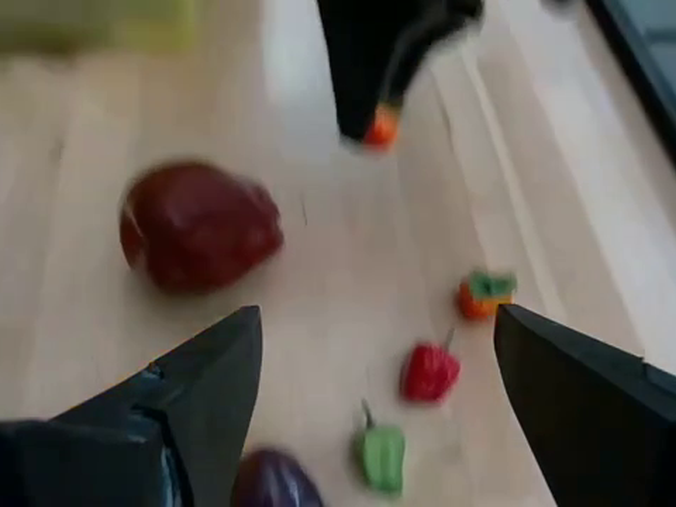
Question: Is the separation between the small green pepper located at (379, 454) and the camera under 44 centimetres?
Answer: yes

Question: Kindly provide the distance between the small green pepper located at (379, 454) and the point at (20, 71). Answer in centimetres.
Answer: 36.2 centimetres

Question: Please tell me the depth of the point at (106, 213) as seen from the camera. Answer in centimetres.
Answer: 28.9 centimetres

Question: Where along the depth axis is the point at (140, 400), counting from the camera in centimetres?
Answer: 6.5 centimetres

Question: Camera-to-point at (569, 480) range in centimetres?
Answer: 7.8 centimetres

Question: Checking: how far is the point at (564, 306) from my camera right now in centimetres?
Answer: 31.3 centimetres

